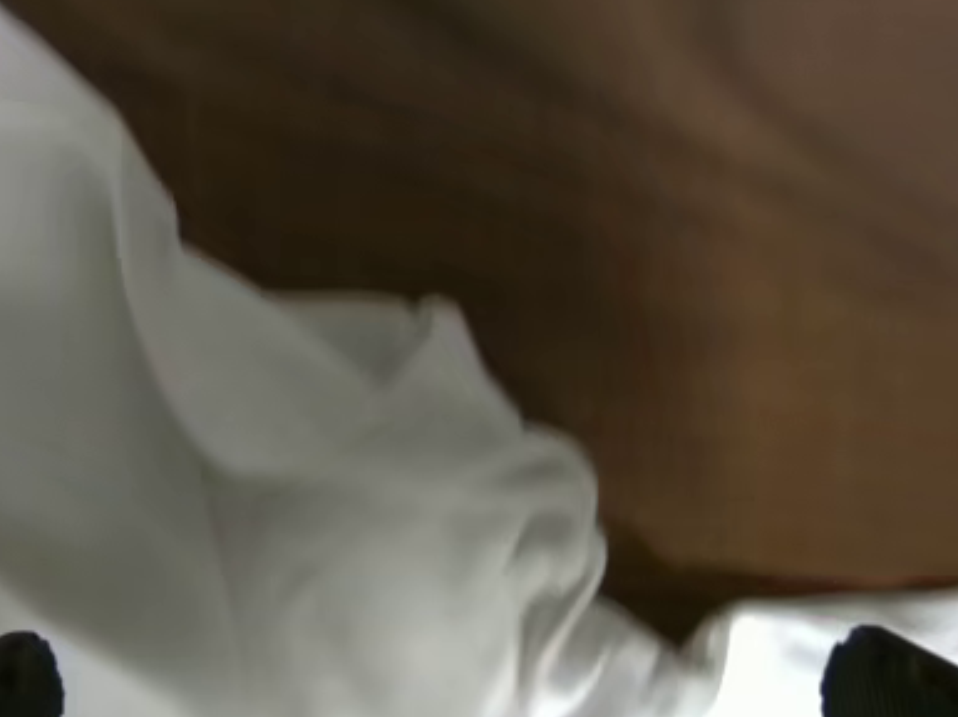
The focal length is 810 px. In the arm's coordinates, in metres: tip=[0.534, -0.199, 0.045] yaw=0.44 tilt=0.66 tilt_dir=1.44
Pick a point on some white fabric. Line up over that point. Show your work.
White fabric: at (1, 427)
Where the gripper would land: (344, 612)
Error right in the picture: about -0.052 m
Error up in the picture: about 0.029 m
Picture right, in the arm's axes = (cos(yaw), sin(yaw)) = (cos(0.44), sin(0.44)) = (0.905, 0.426)
Picture up, in the arm's axes = (-sin(yaw), cos(yaw)) = (-0.426, 0.905)
Move = error right * picture right + error up * picture up = -0.052 * (0.905, 0.426) + 0.029 * (-0.426, 0.905) = (-0.059, 0.004) m
New position = tip + move = (0.534, -0.199) + (-0.059, 0.004) = (0.475, -0.195) m
Length of the move = sqrt((-0.059)^2 + 0.004^2) = 0.059 m
Lined up before the move (within 0.02 m)? 0.059 >= 0.02, so no
